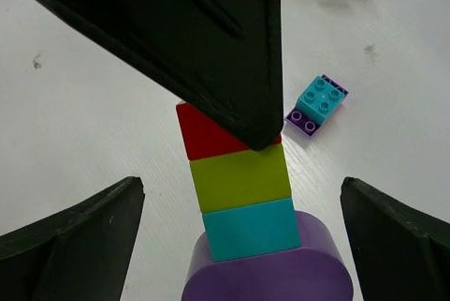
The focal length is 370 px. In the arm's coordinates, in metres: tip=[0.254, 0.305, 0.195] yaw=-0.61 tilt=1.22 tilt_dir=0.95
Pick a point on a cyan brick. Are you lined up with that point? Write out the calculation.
Cyan brick: pixel (256, 229)
Spot straight below the gripper: (240, 185)
Gap right in the image ≈ 0.006 m
Gap up in the image ≈ -0.019 m
Image right, in the arm's axes = (cos(yaw), sin(yaw)) = (cos(-0.61), sin(-0.61)) = (0.820, -0.573)
Image up, in the arm's axes = (-sin(yaw), cos(yaw)) = (0.573, 0.820)
Move = gap right × image right + gap up × image up = 0.006 × (0.820, -0.573) + (-0.019) × (0.573, 0.820) = (-0.006, -0.019) m
New position = tip + move = (0.254, 0.305) + (-0.006, -0.019) = (0.248, 0.286) m
Length of the move = √((-0.006)² + (-0.019)²) = 0.01992 m
Lined up (within 0.02 m)? 0.01992 < 0.02, so yes
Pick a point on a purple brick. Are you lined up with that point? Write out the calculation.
Purple brick: pixel (296, 116)
Spot straight below the gripper: (240, 185)
Gap right in the image ≈ 0.056 m
Gap up in the image ≈ 0.107 m
Image right, in the arm's axes = (cos(yaw), sin(yaw)) = (cos(-0.61), sin(-0.61)) = (0.820, -0.573)
Image up, in the arm's axes = (-sin(yaw), cos(yaw)) = (0.573, 0.820)
Move = gap right × image right + gap up × image up = 0.056 × (0.820, -0.573) + 0.107 × (0.573, 0.820) = (0.107, 0.056) m
New position = tip + move = (0.254, 0.305) + (0.107, 0.056) = (0.361, 0.361) m
Length of the move = √(0.107² + 0.056²) = 0.121 m
Lined up (within 0.02 m)? 0.121 ≥ 0.02, so no
